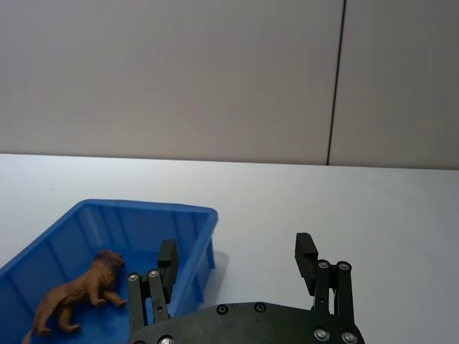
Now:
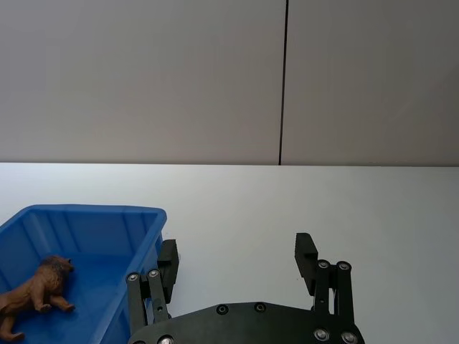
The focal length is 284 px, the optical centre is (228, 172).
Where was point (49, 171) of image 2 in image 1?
[97, 165]
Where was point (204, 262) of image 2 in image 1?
[254, 265]
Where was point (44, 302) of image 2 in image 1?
[99, 297]
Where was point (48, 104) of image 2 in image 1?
[98, 101]
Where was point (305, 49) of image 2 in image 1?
[364, 42]
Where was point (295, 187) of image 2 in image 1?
[346, 189]
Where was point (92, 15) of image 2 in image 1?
[143, 11]
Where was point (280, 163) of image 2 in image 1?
[328, 163]
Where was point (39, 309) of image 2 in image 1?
[95, 304]
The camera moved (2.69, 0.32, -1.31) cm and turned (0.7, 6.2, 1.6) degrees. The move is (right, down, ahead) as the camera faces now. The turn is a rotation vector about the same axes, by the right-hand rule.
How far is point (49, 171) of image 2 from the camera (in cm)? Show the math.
Same point in image 1: (97, 165)
Lens distortion: small
With the camera's turn undone = (97, 165) rotated by (-0.7, -6.2, -1.6) degrees = (58, 172)
Parallax in x = 58 − 49 = 9 px, too small to triangulate
Estimated depth ≈ 57.2 cm
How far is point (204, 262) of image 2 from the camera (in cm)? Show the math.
Same point in image 1: (254, 265)
Lens distortion: small
With the camera's turn undone = (254, 265) rotated by (-0.7, -6.2, -1.6) degrees = (226, 268)
Parallax in x = 226 − 204 = 22 px
Pixels from centre = 226 − 228 = -2 px
Depth = (focal length × move right − pixels from centre × move ahead) ÷ parallax = (284 × 2.69 − (-2) × (-1.31)) ÷ 22 = (763.96 − 2.62) ÷ 22 = 761.34 ÷ 22 = 34.6 cm
